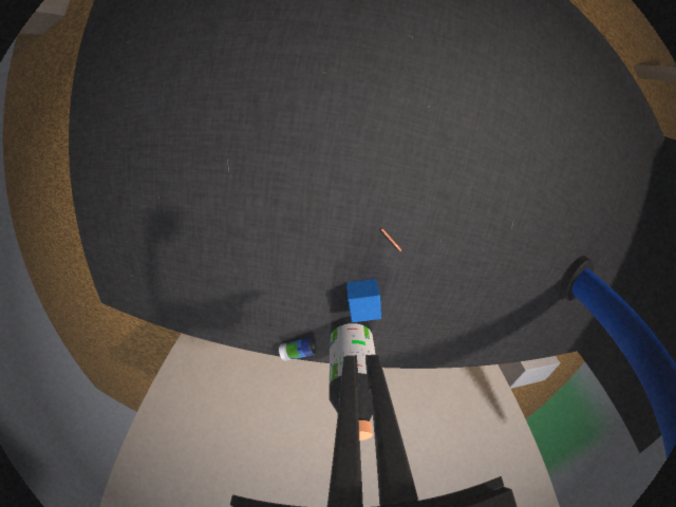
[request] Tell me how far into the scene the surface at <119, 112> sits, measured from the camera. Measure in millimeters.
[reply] It's roughly 181 mm from the lens.
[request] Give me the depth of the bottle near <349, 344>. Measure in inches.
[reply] Looks like 10.7 in.
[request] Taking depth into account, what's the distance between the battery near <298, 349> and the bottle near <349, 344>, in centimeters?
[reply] It's about 8.7 cm.
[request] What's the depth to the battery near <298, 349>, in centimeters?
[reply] Approximately 31.9 cm.
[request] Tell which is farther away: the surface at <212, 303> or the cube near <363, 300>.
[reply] That would be the surface at <212, 303>.
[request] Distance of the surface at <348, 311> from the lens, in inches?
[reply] The depth is 12.4 in.
